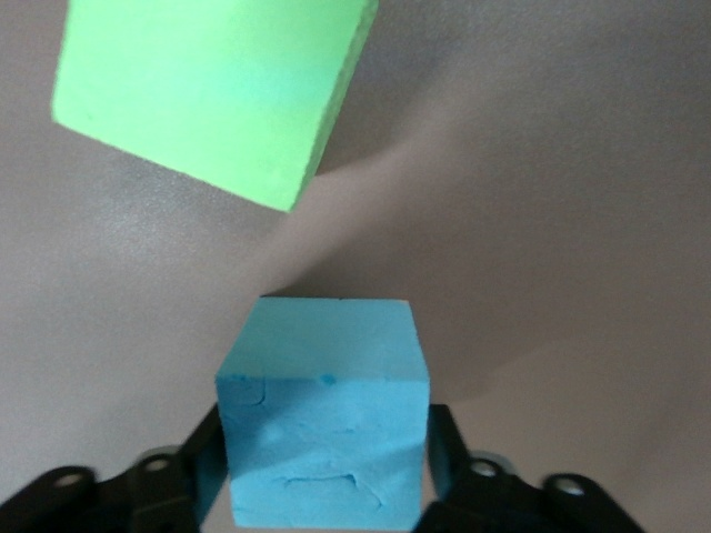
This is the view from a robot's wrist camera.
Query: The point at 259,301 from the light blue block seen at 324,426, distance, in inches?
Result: about 2.5 inches
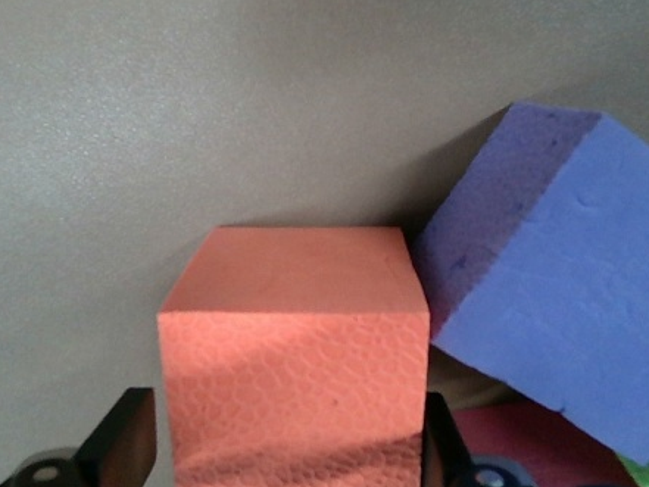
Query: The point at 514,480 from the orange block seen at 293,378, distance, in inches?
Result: about 1.9 inches
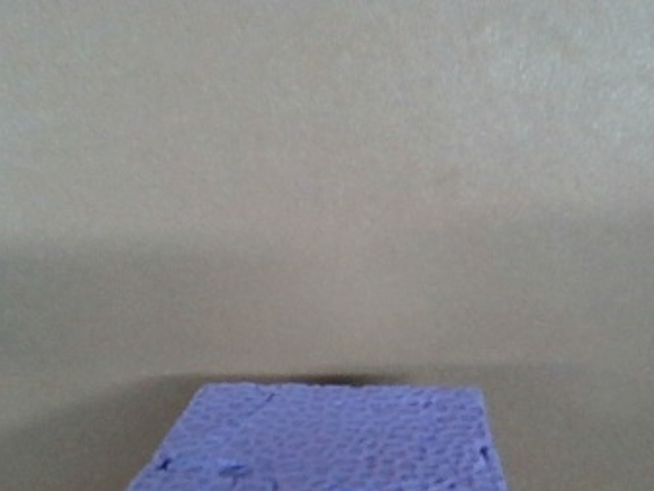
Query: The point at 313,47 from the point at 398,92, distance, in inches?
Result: about 0.9 inches
